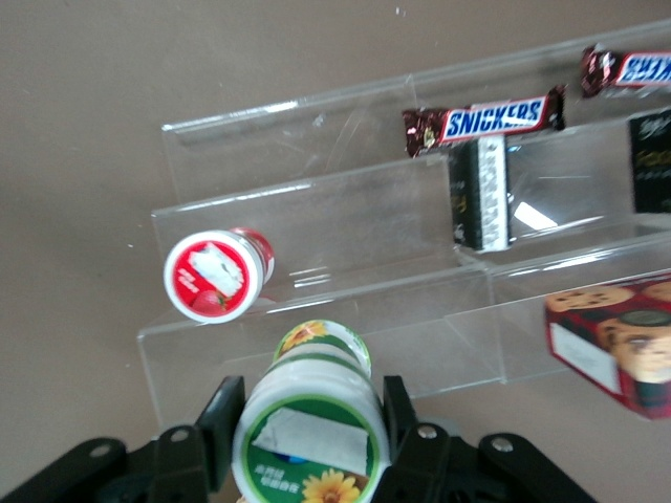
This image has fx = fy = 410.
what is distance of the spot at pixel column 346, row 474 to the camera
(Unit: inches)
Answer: Maybe 5.2 in.
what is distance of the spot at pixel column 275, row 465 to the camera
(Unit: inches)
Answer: Maybe 5.2 in.
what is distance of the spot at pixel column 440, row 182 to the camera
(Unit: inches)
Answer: Maybe 12.5 in.
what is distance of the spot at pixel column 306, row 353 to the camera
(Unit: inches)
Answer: Maybe 6.3 in.
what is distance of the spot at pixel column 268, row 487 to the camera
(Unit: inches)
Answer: Maybe 5.2 in.
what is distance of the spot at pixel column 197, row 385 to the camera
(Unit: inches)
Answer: Maybe 10.5 in.
